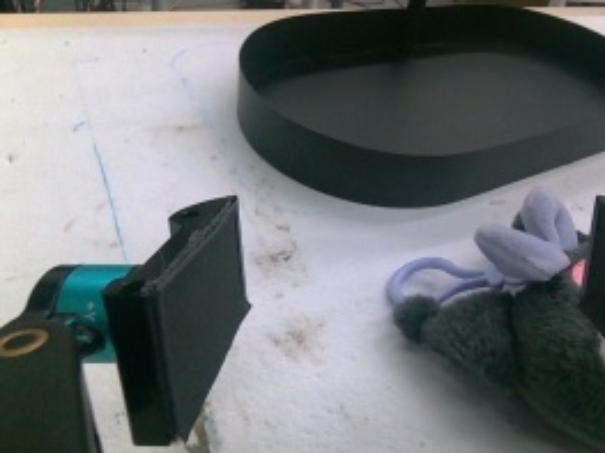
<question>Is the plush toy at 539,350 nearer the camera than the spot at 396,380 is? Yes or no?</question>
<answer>Yes</answer>
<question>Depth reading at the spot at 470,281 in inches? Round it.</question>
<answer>About 7 inches</answer>
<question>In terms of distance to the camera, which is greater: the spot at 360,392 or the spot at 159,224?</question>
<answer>The spot at 159,224</answer>
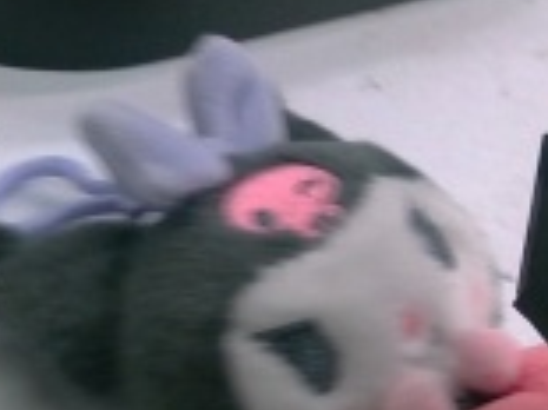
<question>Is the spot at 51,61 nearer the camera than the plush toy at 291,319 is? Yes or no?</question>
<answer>No</answer>
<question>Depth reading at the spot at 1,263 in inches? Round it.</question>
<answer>About 5 inches</answer>
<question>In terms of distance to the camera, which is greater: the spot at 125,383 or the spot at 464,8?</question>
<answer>The spot at 464,8</answer>
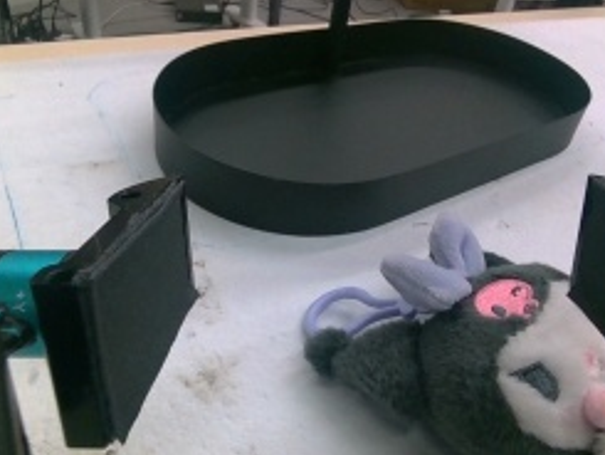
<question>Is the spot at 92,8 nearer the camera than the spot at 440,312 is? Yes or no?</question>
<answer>No</answer>
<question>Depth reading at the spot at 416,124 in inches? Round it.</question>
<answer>About 13 inches</answer>
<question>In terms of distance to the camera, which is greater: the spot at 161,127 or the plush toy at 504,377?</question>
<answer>The spot at 161,127</answer>
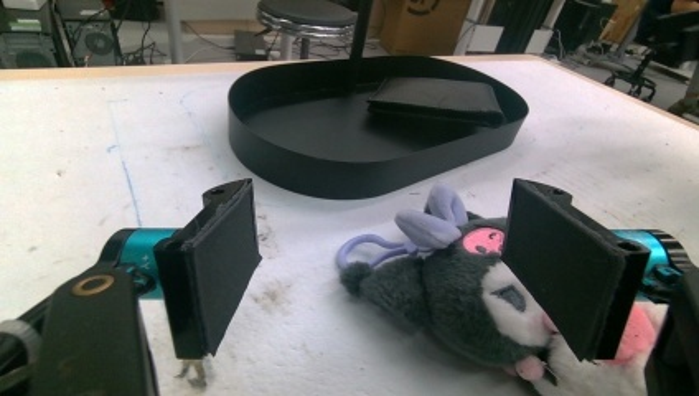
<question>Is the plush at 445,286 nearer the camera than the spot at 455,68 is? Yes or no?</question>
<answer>Yes</answer>
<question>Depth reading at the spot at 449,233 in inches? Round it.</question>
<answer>About 6 inches</answer>
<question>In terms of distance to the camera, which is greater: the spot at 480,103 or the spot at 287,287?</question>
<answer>The spot at 480,103</answer>
